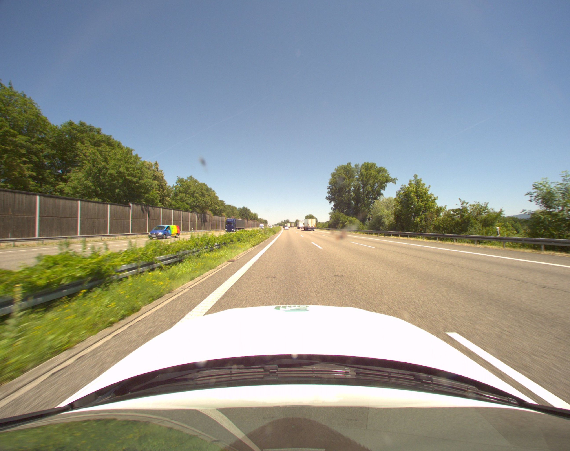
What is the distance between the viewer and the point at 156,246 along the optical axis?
682cm

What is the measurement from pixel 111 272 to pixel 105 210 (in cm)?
3153

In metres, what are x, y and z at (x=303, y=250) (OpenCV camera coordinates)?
(0.91, 1.67, 13.81)

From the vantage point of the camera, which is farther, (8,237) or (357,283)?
(8,237)

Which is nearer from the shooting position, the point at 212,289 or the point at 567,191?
the point at 212,289

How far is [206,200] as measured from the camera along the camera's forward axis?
192 feet

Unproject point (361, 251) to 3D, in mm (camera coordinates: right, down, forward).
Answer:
(4362, 1603, 12799)

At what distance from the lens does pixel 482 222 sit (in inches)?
740

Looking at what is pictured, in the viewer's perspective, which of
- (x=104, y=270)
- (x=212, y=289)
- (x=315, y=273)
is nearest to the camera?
(x=104, y=270)

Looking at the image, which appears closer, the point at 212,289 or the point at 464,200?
the point at 212,289

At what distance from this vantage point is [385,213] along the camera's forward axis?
36245 mm

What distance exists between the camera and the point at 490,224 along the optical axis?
734 inches

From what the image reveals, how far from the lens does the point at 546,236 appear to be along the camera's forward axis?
1286 centimetres

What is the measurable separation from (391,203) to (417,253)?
28.1m

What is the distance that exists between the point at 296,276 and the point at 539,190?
17.7 meters

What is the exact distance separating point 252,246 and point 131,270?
1101 centimetres

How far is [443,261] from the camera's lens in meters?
8.98

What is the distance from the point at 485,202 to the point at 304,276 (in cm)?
2248

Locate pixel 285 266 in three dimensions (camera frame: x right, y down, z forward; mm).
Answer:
(-144, 1626, 8384)

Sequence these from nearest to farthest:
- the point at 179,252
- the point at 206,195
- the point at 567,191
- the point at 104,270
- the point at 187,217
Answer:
the point at 104,270
the point at 179,252
the point at 567,191
the point at 187,217
the point at 206,195

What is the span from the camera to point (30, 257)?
11657 millimetres

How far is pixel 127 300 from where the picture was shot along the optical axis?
3.86 metres

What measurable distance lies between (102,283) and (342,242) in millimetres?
18466
